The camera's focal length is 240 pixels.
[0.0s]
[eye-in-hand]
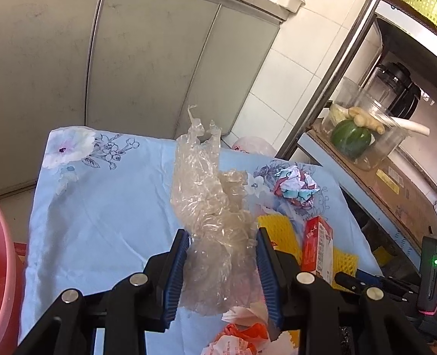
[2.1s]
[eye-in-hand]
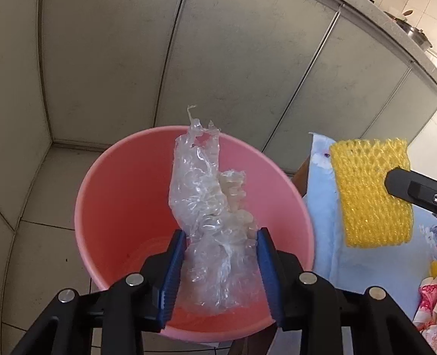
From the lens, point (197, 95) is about 64.6 cm away.
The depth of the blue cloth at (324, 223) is 24.4 cm.
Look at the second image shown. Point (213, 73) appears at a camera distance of 59.8 cm.
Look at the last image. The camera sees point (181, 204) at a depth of 11.3 cm.
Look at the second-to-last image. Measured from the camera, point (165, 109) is 85.6 cm away.
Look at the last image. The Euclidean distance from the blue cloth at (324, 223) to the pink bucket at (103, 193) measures 23.6 cm.
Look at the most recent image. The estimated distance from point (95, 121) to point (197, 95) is 33.7 cm.
